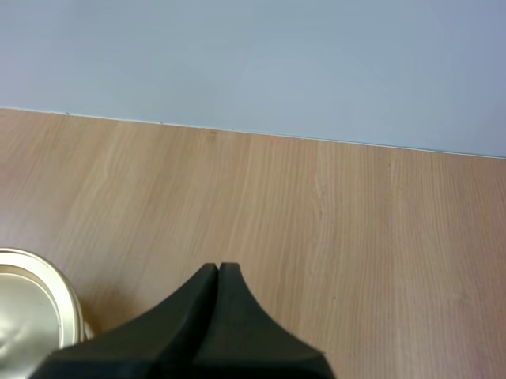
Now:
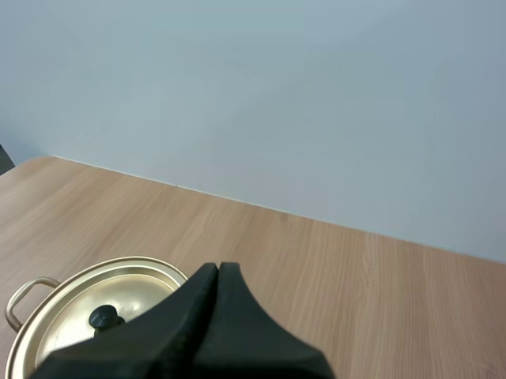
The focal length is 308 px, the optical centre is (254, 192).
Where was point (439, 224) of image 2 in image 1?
[412, 120]
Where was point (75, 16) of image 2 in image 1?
out of view
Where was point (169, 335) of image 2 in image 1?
on the gripper
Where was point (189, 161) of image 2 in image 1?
[64, 79]
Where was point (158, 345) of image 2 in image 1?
on the gripper
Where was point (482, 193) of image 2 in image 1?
[474, 71]
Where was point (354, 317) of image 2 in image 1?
[304, 261]
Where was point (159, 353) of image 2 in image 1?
on the gripper
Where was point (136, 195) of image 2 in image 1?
[14, 137]
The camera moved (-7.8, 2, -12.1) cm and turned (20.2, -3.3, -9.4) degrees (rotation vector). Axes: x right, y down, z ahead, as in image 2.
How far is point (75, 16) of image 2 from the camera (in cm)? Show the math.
Match in image 1: out of view, so can't triangulate
Estimated depth ≈ 41.6 cm
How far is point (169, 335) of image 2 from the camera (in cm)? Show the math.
Match in image 1: it moves with the camera, so can't triangulate
Estimated depth ≈ 6.1 cm
